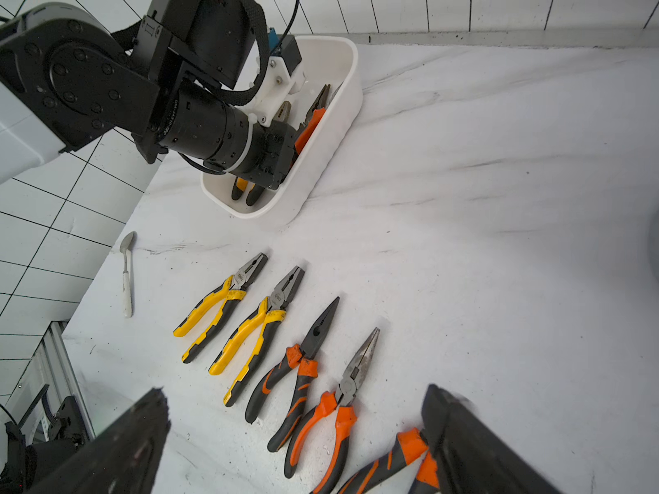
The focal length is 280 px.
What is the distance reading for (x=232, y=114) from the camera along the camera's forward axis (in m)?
0.247

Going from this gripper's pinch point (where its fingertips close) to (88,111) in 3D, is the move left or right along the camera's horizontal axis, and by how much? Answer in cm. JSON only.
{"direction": "left", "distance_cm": 14.5}

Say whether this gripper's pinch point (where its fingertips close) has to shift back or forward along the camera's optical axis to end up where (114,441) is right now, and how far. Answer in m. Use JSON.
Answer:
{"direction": "back", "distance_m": 0.030}

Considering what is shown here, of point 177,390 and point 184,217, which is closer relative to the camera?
point 177,390

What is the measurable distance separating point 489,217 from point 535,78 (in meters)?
0.149

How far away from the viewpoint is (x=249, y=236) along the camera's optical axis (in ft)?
1.310

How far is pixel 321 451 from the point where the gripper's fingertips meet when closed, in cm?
22.8

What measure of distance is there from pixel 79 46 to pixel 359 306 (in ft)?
0.957

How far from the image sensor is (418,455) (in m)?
0.235

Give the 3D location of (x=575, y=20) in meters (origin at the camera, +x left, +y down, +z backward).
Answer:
(-0.257, -0.224, -0.328)

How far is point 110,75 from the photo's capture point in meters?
0.157

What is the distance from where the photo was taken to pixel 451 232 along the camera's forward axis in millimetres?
294

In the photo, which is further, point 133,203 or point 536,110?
point 133,203

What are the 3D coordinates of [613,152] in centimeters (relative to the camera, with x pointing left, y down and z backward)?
(-23.8, -7.4, -26.6)

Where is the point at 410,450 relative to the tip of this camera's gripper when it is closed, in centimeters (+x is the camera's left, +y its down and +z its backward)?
(-7.6, 10.5, -14.1)

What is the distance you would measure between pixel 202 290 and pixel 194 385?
0.406 feet

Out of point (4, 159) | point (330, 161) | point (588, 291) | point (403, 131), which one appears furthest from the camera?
point (330, 161)

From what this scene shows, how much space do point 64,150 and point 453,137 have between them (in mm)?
354

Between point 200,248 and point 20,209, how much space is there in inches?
14.43

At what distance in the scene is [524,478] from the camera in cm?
6.6

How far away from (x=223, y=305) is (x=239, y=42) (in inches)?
11.03

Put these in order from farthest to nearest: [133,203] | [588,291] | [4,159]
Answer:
1. [133,203]
2. [588,291]
3. [4,159]

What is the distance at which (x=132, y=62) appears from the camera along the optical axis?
16.6cm

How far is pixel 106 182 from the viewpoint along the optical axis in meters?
0.546

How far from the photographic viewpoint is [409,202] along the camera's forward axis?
321 millimetres

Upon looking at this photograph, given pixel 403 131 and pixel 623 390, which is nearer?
pixel 623 390

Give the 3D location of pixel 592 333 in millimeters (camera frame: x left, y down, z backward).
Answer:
(-195, 61, -233)
